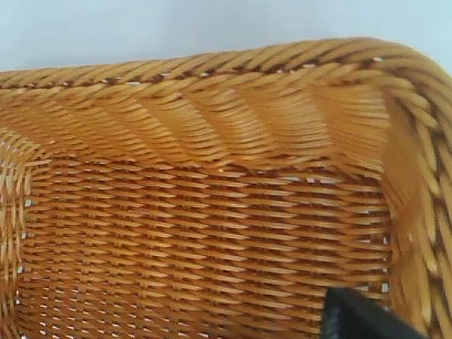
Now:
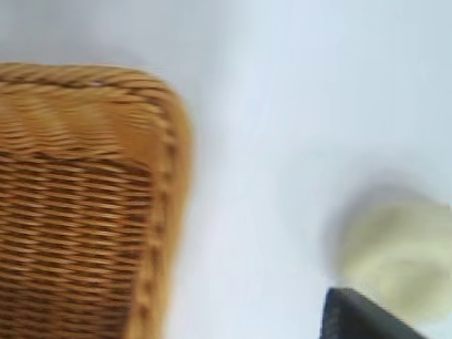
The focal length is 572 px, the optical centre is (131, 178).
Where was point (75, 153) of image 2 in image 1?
[277, 162]
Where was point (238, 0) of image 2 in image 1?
out of view
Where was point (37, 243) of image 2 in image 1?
[243, 271]
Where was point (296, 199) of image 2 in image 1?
out of view
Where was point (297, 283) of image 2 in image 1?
out of view
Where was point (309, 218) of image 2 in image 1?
out of view
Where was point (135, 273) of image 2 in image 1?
hidden
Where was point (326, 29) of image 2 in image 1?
out of view
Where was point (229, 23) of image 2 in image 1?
out of view
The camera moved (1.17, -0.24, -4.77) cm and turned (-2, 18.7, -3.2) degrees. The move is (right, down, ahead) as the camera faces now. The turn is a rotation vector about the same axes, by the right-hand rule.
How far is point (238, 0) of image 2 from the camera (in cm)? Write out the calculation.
Match in image 1: out of view, so can't triangulate
Depth ~ 31.3 cm
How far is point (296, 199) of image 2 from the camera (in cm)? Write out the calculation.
Match in image 1: out of view, so can't triangulate
Depth ~ 29.5 cm
